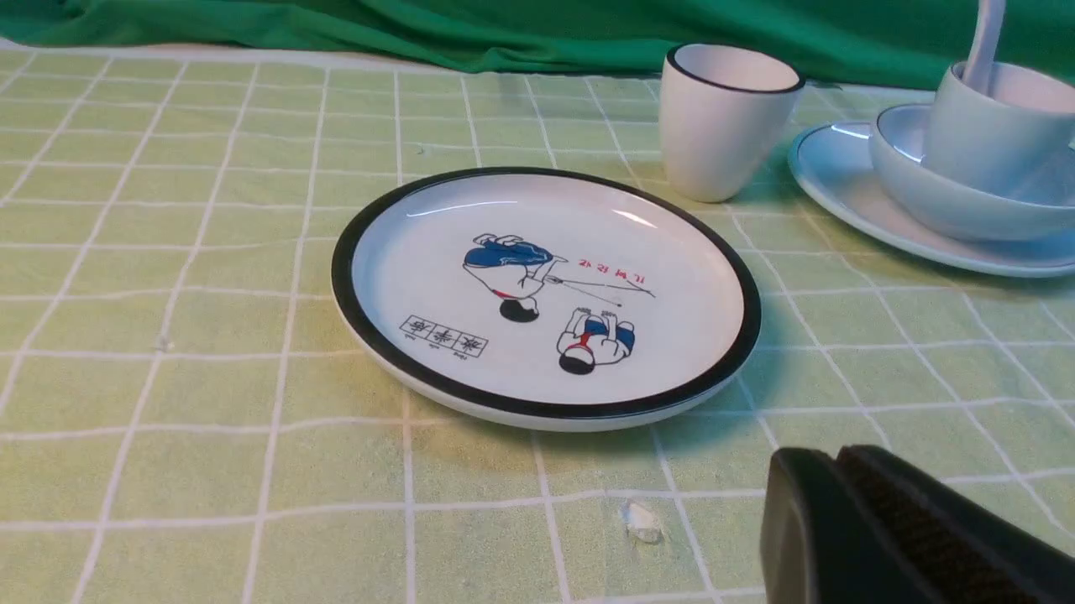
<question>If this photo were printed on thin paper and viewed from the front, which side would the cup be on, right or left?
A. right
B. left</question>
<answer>A.</answer>
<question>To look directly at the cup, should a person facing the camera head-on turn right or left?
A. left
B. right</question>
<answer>A.</answer>
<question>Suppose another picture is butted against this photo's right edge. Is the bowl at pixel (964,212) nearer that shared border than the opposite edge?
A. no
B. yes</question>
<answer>B.</answer>
